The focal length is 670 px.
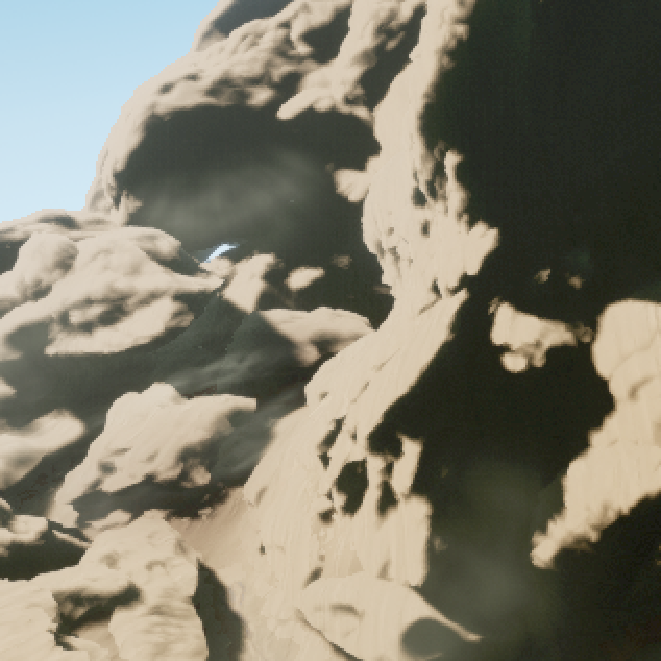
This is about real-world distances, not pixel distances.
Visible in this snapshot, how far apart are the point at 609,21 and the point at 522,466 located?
27473mm

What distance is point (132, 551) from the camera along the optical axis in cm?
5661

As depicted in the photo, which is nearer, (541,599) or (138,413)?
(541,599)

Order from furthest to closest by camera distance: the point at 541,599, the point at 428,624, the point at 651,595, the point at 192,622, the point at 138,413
the point at 138,413, the point at 192,622, the point at 428,624, the point at 541,599, the point at 651,595

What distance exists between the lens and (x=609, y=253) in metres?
41.7

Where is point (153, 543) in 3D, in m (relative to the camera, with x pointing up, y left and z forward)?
(-15.78, 12.88, 58.63)

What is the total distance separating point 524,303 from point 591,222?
24.4 ft

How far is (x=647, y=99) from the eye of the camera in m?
39.4

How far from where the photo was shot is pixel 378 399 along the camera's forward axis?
1702 inches

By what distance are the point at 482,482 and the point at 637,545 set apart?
905 centimetres

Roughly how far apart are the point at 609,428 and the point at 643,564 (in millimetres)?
6897

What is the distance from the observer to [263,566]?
189ft

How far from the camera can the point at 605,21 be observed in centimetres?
3590

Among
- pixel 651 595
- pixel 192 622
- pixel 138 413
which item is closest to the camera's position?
pixel 651 595

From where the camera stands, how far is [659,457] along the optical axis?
34.1 meters

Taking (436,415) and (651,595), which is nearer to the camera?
(651,595)

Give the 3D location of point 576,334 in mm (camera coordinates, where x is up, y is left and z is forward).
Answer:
(-233, -14908, 38730)

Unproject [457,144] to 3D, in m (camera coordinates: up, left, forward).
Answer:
(12.13, -8.36, 41.47)

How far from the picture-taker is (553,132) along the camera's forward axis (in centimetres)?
4142

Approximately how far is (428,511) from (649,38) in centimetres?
3236

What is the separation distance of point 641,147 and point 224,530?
4831 centimetres

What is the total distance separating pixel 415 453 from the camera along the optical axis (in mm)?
40833

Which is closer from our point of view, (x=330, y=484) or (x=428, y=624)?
(x=428, y=624)
